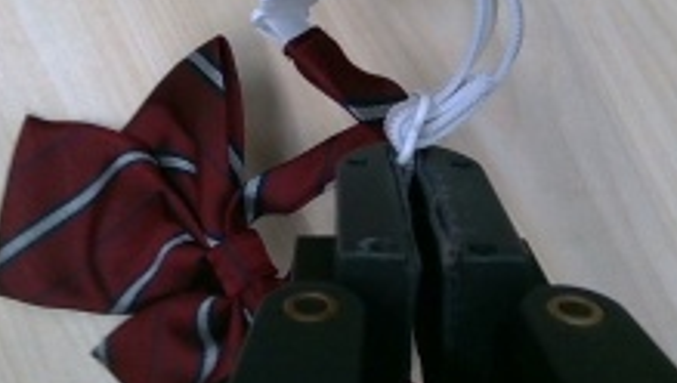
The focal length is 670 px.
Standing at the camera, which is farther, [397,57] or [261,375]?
[397,57]

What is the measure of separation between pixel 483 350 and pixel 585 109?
173 millimetres

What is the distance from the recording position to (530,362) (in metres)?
0.07

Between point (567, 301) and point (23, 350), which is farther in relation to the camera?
point (23, 350)

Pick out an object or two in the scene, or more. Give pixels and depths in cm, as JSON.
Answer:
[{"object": "red bow", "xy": [143, 227], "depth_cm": 21.3}]

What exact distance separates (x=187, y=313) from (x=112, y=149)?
5.8cm

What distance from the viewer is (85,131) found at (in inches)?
8.73

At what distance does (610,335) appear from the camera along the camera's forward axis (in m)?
0.07

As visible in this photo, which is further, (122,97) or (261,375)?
(122,97)

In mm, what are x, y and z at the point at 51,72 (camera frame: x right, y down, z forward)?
(-99, -41, 229)

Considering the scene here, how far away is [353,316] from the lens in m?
0.07

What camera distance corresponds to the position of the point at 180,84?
209 mm

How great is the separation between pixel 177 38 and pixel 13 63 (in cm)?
5.7

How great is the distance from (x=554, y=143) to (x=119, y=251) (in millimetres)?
148

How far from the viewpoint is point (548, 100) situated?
0.23m

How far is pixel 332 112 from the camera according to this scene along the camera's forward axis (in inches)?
9.01

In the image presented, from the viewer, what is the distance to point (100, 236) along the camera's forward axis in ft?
0.70

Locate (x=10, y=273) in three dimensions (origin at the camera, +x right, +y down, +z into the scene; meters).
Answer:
(-0.105, 0.026, 0.217)
